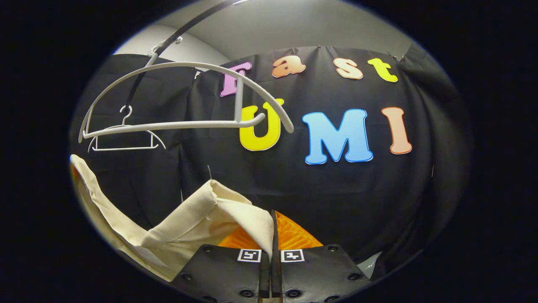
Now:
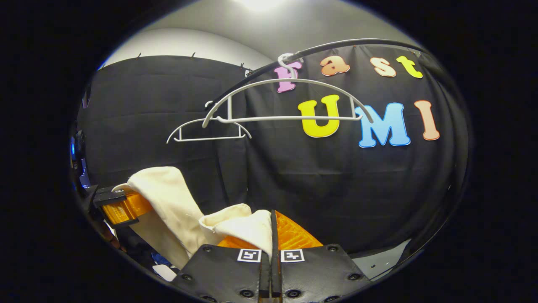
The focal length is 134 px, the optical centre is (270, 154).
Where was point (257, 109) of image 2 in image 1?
[195, 115]
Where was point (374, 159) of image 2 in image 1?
[325, 179]
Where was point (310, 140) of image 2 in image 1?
[247, 154]
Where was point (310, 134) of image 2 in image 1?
[246, 146]
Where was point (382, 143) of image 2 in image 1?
[335, 159]
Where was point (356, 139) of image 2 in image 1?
[302, 154]
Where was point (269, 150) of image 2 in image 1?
[201, 163]
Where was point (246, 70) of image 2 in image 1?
[197, 71]
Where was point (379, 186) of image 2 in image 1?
[333, 210]
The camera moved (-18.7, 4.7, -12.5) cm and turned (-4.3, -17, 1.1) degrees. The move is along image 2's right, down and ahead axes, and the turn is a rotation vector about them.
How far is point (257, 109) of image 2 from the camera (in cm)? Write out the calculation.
Match in image 1: (195, 115)
Lens distortion: too large to triangulate
Depth by eye ≈ 110.2 cm
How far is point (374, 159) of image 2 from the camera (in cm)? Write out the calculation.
Match in image 1: (325, 179)
Lens distortion: too large to triangulate
Depth by eye ≈ 61.9 cm
